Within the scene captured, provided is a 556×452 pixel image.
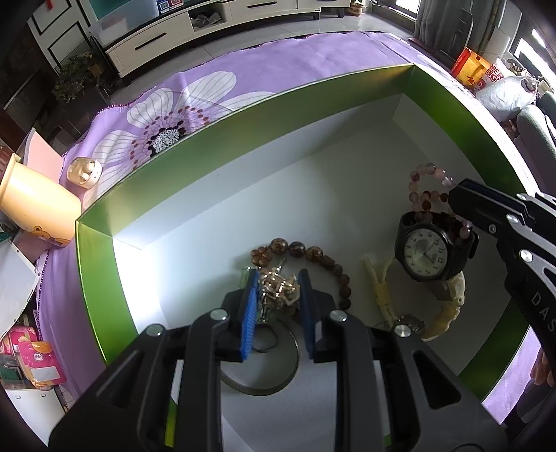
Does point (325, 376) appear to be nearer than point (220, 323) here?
No

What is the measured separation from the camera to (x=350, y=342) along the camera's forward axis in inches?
2.43

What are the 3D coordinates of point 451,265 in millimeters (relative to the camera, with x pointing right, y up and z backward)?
(91, -23, -83)

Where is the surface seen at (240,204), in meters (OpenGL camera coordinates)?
(-0.028, 0.012, -0.159)

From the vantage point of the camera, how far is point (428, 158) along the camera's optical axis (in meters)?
0.166

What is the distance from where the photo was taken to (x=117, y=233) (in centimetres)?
11.7

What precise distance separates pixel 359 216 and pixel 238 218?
0.089 m

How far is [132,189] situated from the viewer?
98 mm

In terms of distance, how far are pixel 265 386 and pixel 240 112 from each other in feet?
0.554

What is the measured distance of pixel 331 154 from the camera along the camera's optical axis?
0.555 ft

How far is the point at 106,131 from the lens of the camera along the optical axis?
8.53 inches

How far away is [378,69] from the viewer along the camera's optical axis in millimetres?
111

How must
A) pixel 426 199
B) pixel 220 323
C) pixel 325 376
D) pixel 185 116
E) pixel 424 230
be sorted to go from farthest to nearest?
pixel 185 116, pixel 426 199, pixel 325 376, pixel 424 230, pixel 220 323

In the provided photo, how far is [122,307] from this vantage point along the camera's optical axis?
9.4cm

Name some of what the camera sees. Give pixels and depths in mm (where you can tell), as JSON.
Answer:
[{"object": "black watch", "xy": [427, 252], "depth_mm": 93}, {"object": "cream cup", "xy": [38, 198]}, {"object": "white floor", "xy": [243, 195], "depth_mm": 161}, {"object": "cream watch strap", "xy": [448, 306], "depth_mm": 95}, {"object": "brown bead bracelet", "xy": [306, 252]}, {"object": "small earbud case", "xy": [84, 172]}]

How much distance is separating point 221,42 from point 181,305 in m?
1.685

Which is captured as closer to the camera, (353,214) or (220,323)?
(220,323)

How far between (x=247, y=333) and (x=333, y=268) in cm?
7.6
